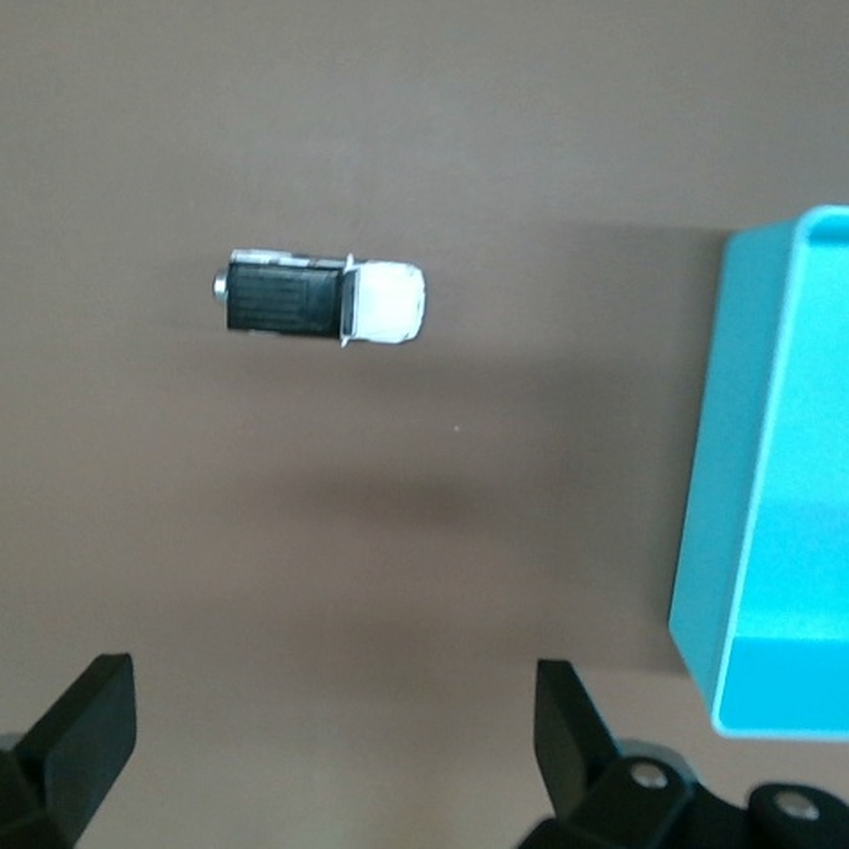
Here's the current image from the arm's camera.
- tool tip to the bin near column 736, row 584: 0.327 m
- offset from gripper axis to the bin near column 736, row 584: right 0.221 m; down 0.062 m
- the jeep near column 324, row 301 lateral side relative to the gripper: left
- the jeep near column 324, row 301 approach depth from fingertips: 0.257 m
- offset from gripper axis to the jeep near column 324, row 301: left 0.023 m; up 0.105 m
